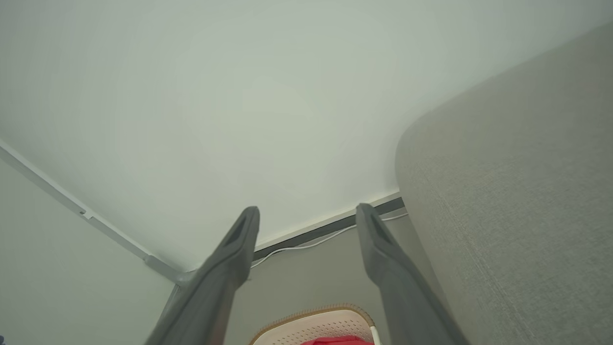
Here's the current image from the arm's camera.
- shallower of pixel x=182, y=49 and pixel x=411, y=302: Pixel x=411, y=302.
- pixel x=423, y=158 distance to camera: 0.382 metres.
- depth at pixel x=74, y=28: 0.521 metres.
